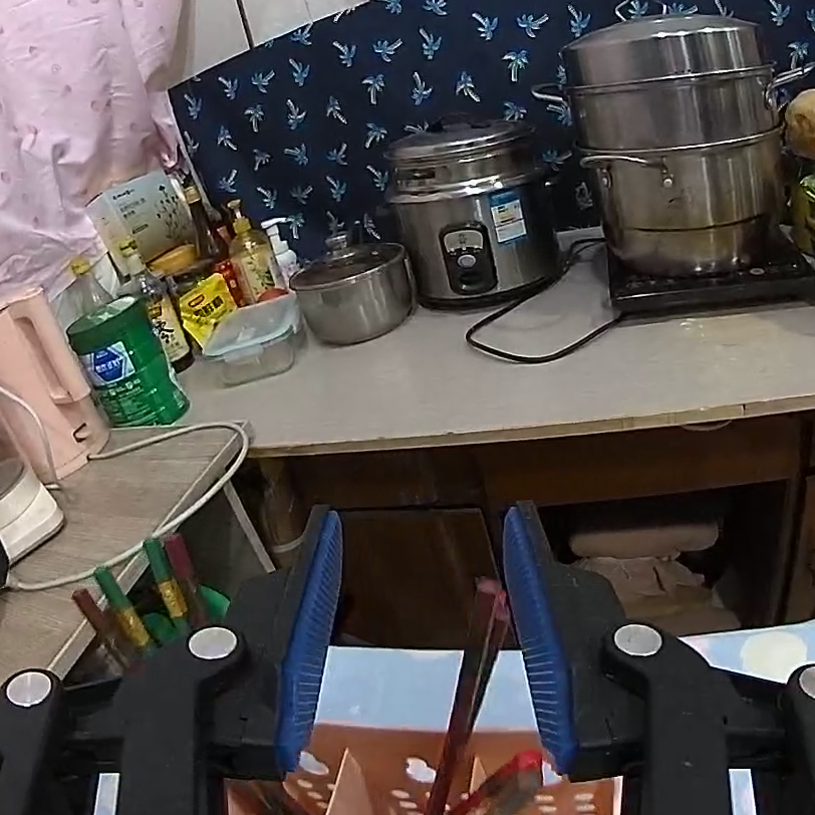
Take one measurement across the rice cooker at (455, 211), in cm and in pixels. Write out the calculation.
Physical size ≈ 23.1 cm
Edges: (397, 219), (550, 199)
Size in pixels = sqrt((550 - 397)^2 + (219 - 199)^2) = 154 px
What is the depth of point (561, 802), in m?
0.247
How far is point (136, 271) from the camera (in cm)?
97.0
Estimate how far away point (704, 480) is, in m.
0.729
